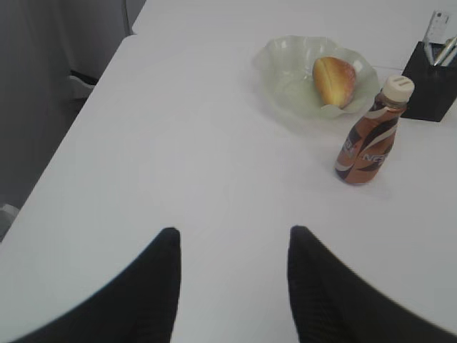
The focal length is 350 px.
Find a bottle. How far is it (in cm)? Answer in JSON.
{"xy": [370, 131], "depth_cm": 44.4}
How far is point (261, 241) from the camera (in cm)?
43.8
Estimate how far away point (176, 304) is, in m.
0.11
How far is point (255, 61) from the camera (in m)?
0.61
